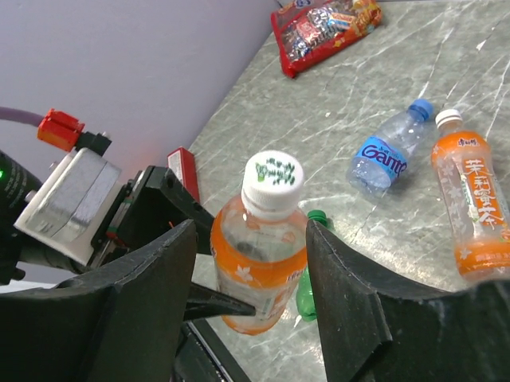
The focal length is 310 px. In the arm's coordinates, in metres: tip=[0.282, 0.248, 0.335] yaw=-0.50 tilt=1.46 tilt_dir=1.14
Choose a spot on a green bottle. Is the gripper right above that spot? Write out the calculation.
Green bottle: pixel (305, 302)
Going straight down, the gripper lands at: (296, 256)
Offset right in the picture ≈ -0.104 m (measured in the arm's xy plane; from this camera angle, the point appears right of the landing spot)
Offset up in the picture ≈ 0.025 m (measured in the arm's xy plane; from this camera angle, the point appears below the landing spot)
Picture right, in the arm's axes = (cos(yaw), sin(yaw)) = (cos(-0.50), sin(-0.50)) = (0.878, -0.479)
Picture up, in the arm's axes = (-sin(yaw), cos(yaw)) = (0.479, 0.878)
Move = offset right × picture right + offset up × picture up = -0.104 × (0.878, -0.479) + 0.025 × (0.479, 0.878) = (-0.079, 0.072) m
New position = tip + move = (0.282, 0.248) + (-0.079, 0.072) = (0.203, 0.320) m
Length of the move = √((-0.079)² + 0.072²) = 0.107 m
Lined up (within 0.02 m)? 0.107 ≥ 0.02, so no
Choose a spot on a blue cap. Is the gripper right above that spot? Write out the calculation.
Blue cap: pixel (420, 105)
Going straight down, the gripper lands at: (296, 256)
Offset right in the picture ≈ 0.092 m
Offset up in the picture ≈ 0.282 m
Picture right, in the arm's axes = (cos(yaw), sin(yaw)) = (cos(-0.50), sin(-0.50)) = (0.878, -0.479)
Picture up, in the arm's axes = (-sin(yaw), cos(yaw)) = (0.479, 0.878)
Move = offset right × picture right + offset up × picture up = 0.092 × (0.878, -0.479) + 0.282 × (0.479, 0.878) = (0.216, 0.204) m
New position = tip + move = (0.282, 0.248) + (0.216, 0.204) = (0.498, 0.452) m
Length of the move = √(0.216² + 0.204²) = 0.297 m
Lined up (within 0.02 m)? 0.297 ≥ 0.02, so no
